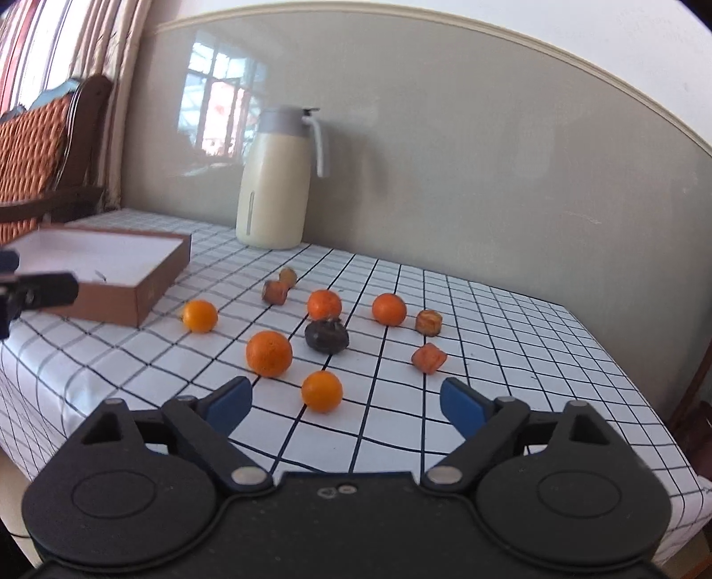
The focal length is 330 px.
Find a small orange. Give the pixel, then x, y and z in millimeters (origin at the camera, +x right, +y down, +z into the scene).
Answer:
(321, 391), at (-21, 66, 246)

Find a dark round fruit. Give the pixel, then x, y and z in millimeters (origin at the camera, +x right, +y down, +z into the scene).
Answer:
(326, 337), at (-22, 33, 326)

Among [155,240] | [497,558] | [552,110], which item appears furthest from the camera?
[552,110]

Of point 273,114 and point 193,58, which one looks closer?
point 273,114

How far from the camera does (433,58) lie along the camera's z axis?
545 millimetres

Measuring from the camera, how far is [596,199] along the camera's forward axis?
1.863 feet

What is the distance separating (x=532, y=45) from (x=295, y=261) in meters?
0.708

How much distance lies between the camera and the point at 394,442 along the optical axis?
0.770ft

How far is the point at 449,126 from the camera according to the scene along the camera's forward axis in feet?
1.955

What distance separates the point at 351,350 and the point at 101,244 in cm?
45.7

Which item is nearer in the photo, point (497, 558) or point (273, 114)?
point (497, 558)

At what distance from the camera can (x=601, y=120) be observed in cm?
50.0

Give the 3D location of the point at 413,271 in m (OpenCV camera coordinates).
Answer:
(0.130, -0.065, 0.660)

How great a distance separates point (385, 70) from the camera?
1.890 ft

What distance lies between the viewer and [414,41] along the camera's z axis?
0.538 metres

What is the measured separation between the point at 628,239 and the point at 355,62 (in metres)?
0.751

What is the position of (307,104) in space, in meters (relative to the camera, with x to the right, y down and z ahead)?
(-0.092, -0.438, 0.635)

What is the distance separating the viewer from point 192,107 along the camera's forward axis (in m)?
0.680

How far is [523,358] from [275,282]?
33.5 centimetres
